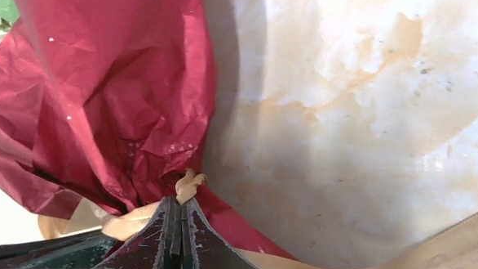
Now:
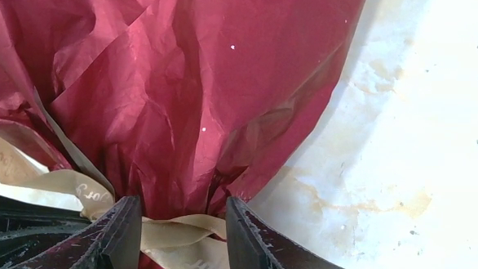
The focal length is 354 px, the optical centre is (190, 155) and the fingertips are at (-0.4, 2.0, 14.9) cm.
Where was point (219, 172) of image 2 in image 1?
[131, 139]
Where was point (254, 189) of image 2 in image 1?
[189, 136]
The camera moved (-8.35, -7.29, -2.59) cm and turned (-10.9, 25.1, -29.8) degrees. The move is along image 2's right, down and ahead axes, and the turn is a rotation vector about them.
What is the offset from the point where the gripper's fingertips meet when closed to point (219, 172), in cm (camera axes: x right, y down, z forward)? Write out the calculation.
Same point in image 1: (131, 139)
Lens distortion: small
Without the rotation = (131, 139) rotated by (10.9, -25.1, 29.8) degrees = (-11, -17)
Disparity in x = -11 - 219 = -230 px
Pixels from centre = -11 - 190 = -201 px
Depth = (focal length * move right - pixels from centre * move ahead) / disparity = (354 * (-8.35) - (-201) * (-2.59)) / (-230) = (-2955.9 - 520.59) / (-230) = -3476.49 / (-230) = 15.1 cm
Right of the camera = (x - centre x) * depth / focal length = (219 - 190) * 15.1 / 354 = 1.2 cm
Down from the camera = (y - centre y) * depth / focal length = (172 - 155) * 15.1 / 354 = 0.7 cm
From the fingertips = (right, down, depth) - fingertips = (1.2, 0.7, 15.1) - (-0.4, 2.0, 14.9) = (1.6, -1.3, 0.2) cm
Between the fingers? maybe
